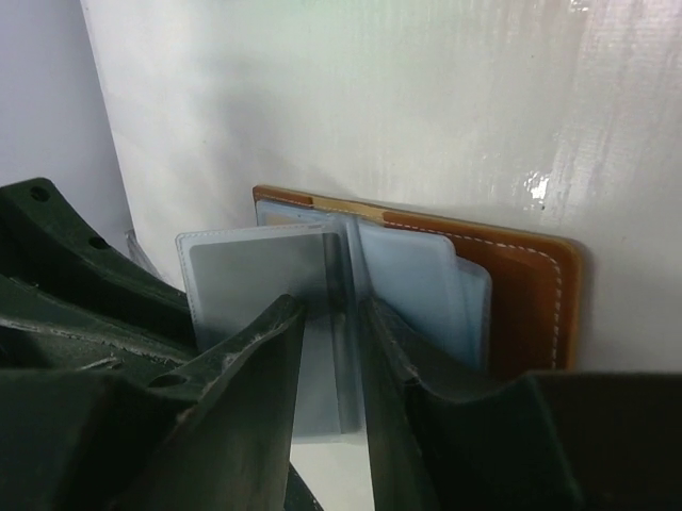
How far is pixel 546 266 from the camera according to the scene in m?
0.09

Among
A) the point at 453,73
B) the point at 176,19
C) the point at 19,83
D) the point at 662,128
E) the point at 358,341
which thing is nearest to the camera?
the point at 662,128

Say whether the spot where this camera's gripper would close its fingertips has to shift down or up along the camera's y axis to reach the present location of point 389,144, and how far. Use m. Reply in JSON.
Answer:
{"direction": "up", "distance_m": 0.051}

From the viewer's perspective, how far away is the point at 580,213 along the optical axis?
0.274 feet

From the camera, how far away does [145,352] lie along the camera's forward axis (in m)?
0.14

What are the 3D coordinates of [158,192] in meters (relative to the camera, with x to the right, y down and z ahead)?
(-0.174, -0.058, 0.402)

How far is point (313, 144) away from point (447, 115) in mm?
64

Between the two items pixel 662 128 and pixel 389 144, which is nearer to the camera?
pixel 662 128

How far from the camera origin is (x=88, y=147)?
1.931ft

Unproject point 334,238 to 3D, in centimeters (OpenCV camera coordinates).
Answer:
(-0.1, -0.4, 13.5)

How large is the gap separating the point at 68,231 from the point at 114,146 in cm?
49.4

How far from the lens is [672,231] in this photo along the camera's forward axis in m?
0.07

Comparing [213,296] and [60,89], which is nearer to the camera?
[213,296]

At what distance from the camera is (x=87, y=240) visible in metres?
0.18

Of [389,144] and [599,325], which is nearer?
[599,325]

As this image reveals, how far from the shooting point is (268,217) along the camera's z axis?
191 millimetres

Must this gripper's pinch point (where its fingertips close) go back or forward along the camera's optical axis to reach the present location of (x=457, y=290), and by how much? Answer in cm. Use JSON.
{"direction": "back", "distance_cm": 4.3}

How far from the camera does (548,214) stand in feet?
0.29

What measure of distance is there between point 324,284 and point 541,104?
8.2 cm

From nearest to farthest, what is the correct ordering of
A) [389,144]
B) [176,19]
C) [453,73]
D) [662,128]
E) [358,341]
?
[662,128]
[453,73]
[389,144]
[358,341]
[176,19]

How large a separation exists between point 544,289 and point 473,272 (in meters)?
0.02

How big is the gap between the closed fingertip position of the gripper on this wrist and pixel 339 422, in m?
0.04

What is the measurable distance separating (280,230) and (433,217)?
0.160 feet

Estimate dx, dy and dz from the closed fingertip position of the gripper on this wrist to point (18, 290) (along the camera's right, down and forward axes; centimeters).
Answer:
(-11.3, -0.5, 0.1)

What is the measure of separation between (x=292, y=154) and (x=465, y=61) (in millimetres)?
90

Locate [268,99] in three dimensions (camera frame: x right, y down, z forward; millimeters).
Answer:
(-30, -65, 177)

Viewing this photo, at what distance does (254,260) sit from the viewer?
0.14 m
